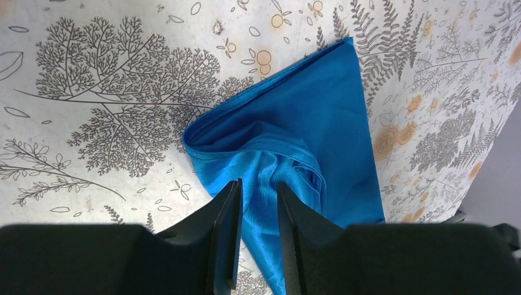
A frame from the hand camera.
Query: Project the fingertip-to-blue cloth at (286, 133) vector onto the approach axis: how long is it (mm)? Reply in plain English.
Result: 57 millimetres or so.
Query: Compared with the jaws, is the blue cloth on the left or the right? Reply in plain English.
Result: The blue cloth? right.
